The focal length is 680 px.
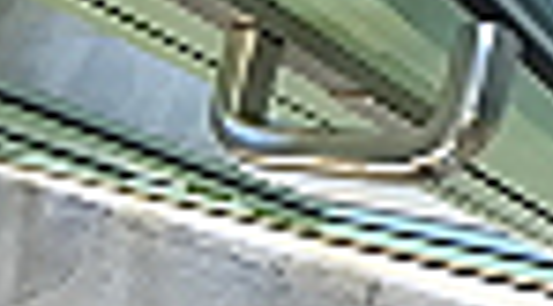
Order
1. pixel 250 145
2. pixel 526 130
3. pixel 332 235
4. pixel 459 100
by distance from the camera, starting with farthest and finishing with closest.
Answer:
1. pixel 332 235
2. pixel 526 130
3. pixel 250 145
4. pixel 459 100

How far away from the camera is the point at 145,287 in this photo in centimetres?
208.5

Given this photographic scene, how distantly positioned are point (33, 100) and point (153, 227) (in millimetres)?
1067

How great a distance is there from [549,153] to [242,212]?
4.808 feet

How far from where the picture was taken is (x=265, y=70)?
299mm

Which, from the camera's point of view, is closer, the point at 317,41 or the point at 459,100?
the point at 459,100

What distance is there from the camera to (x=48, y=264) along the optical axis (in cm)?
254.1

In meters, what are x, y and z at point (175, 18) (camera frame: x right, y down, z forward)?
(-0.047, -0.064, 0.343)

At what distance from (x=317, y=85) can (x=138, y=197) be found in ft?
6.418

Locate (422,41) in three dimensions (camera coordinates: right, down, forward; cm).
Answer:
(6.1, -4.7, 28.3)

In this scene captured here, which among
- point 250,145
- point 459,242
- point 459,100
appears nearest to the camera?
point 459,100

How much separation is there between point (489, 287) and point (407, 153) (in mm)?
1156

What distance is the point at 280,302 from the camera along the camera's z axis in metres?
1.666

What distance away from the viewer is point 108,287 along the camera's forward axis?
222.2 centimetres

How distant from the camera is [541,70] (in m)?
0.332

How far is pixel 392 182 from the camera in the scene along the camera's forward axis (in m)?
0.229

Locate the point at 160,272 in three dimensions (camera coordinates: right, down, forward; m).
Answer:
(-0.341, 0.360, 2.052)

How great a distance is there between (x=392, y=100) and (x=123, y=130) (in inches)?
36.41

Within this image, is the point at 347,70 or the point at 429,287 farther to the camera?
the point at 429,287

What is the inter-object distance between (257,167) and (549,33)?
0.531 ft

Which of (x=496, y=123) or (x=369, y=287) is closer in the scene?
(x=496, y=123)

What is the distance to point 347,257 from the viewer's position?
1552 millimetres

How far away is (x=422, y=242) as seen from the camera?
1356 mm
